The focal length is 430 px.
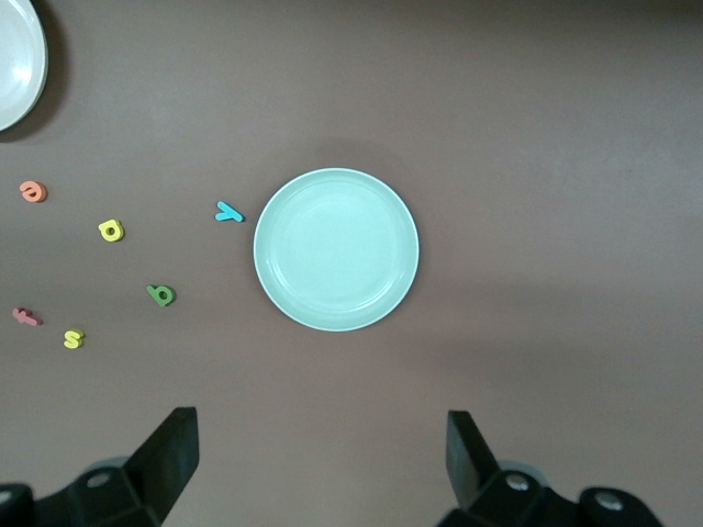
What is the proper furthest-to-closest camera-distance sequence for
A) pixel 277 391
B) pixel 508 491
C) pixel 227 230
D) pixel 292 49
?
1. pixel 277 391
2. pixel 227 230
3. pixel 292 49
4. pixel 508 491

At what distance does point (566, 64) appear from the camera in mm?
491

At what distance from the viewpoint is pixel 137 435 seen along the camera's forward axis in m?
0.591

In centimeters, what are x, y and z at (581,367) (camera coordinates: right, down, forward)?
(30.1, 13.5, 55.8)

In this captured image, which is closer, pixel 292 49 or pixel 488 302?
pixel 292 49

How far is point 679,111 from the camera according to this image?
0.499 m

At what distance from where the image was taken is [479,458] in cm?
11.6

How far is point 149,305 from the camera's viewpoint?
555 mm

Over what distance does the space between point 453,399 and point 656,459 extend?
11.68 inches

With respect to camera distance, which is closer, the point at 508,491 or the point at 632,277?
the point at 508,491

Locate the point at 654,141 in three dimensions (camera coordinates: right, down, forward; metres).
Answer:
(0.360, -0.149, 0.505)

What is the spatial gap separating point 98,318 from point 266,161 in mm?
308

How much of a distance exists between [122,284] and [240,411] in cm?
22.9

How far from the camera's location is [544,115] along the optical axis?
502 millimetres

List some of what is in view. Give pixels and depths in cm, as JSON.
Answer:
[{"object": "green plate", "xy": [337, 248], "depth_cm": 53.0}]

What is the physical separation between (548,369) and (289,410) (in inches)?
13.83

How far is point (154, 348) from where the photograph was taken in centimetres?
56.6

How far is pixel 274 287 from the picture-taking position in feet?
1.741
